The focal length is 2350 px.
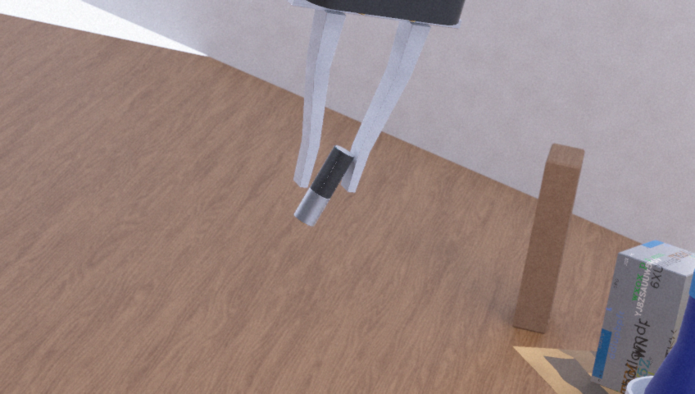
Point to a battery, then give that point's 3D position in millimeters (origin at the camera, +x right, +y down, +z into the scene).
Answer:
(324, 185), at (-14, -7, 1423)

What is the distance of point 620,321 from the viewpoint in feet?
6.65

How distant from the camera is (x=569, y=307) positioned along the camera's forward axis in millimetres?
4902

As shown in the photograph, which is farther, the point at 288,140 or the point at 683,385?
the point at 288,140

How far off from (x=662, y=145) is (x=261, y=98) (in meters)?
1.23

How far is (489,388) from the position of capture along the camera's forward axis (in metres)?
4.35

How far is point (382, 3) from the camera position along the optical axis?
4.488ft

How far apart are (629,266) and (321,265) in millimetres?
2883

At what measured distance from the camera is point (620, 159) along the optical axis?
18.011 feet

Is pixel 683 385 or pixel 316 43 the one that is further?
pixel 683 385

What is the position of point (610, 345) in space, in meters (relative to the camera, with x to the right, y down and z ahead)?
(0.228, 0.128, 2.037)

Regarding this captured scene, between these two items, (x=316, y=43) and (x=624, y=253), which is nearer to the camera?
(x=316, y=43)

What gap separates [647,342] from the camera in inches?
79.41

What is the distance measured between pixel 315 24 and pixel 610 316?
724 millimetres

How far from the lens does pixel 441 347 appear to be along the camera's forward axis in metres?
4.52

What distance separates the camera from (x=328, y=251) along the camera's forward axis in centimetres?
498.3

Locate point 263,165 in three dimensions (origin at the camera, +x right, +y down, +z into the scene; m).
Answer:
(-0.198, -0.074, 5.540)

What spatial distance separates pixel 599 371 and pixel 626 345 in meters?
0.04
